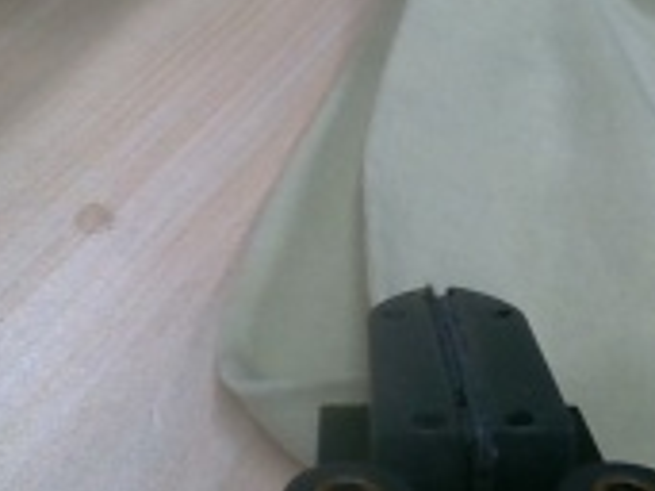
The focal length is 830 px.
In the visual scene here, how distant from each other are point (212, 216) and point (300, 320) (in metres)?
0.029

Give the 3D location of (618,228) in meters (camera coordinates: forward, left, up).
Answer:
(0.162, -0.057, 0.003)

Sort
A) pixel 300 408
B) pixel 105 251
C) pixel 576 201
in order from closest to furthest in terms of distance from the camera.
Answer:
1. pixel 300 408
2. pixel 105 251
3. pixel 576 201

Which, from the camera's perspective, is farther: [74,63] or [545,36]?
[545,36]

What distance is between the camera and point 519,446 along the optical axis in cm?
7.3

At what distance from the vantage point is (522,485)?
0.073 metres

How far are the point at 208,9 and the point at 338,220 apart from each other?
59 mm

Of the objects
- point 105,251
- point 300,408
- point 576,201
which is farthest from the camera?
point 576,201

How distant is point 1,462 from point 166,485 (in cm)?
2.3

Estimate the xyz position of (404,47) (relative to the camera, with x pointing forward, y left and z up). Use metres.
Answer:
(0.173, -0.016, 0.040)

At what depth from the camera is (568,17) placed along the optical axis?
7.41 inches

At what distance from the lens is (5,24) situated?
0.525 ft

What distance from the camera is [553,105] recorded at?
175mm

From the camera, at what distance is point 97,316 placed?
0.134 metres

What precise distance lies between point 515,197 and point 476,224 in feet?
0.040

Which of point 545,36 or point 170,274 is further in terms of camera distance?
point 545,36

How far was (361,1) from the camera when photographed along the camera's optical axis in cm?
19.0

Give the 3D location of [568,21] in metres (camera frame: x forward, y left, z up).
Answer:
(0.188, -0.054, 0.050)

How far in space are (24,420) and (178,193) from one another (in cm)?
4.8

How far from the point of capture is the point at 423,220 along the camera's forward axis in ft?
0.495

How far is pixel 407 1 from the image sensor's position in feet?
0.589

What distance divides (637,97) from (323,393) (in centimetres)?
10.5
